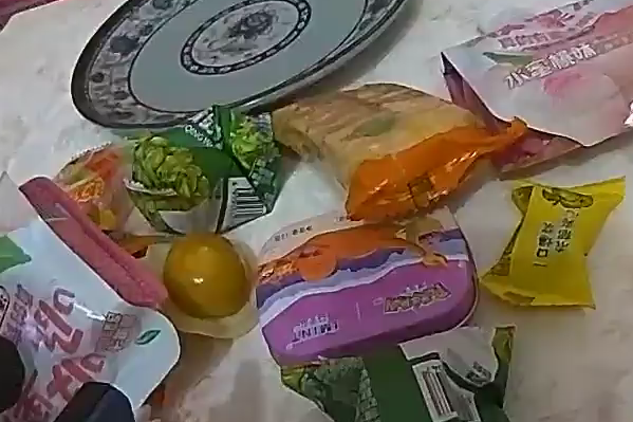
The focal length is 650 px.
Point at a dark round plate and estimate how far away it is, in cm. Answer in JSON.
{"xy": [268, 11], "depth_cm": 31.0}
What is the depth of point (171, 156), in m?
0.193
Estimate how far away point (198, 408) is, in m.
0.170
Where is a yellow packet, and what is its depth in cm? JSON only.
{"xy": [544, 263], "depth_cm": 15.9}
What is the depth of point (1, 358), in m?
0.123
